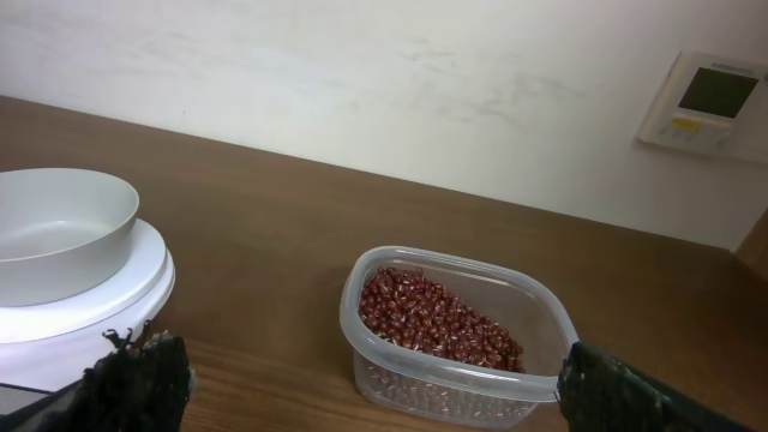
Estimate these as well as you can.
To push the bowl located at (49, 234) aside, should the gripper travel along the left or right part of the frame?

Left.

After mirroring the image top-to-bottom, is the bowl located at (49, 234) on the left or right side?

Left.

